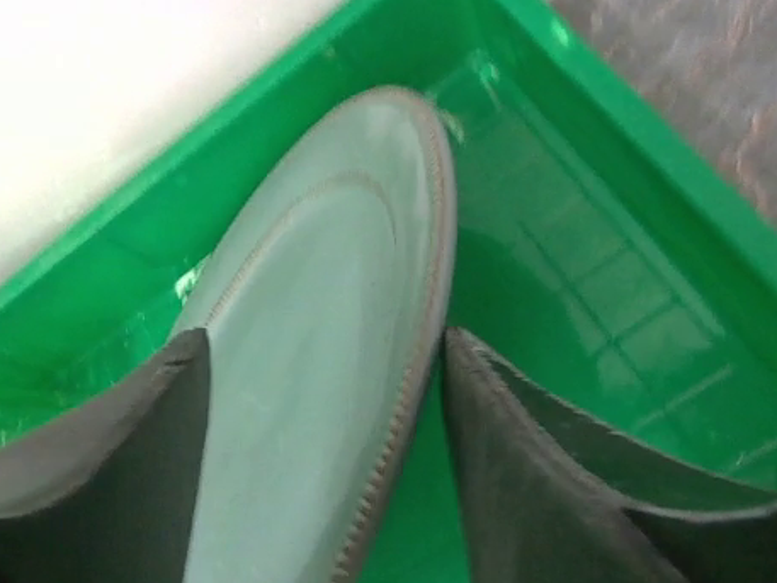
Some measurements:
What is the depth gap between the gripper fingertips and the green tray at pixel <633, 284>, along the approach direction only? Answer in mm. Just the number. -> 75
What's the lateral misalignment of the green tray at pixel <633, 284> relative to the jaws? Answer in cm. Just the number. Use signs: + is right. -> 10.8
